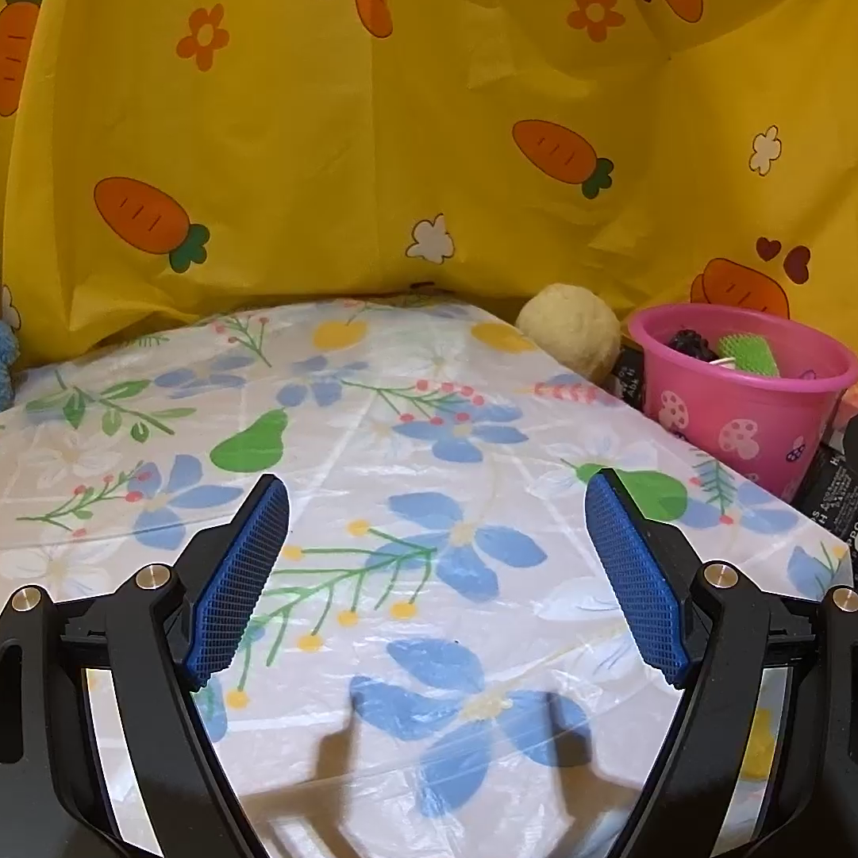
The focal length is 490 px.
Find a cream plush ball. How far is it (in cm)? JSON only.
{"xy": [569, 323], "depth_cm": 57.5}
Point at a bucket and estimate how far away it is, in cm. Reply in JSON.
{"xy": [754, 423], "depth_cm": 31.8}
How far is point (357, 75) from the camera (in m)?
0.426
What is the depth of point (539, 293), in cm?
68.4
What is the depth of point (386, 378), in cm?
45.7
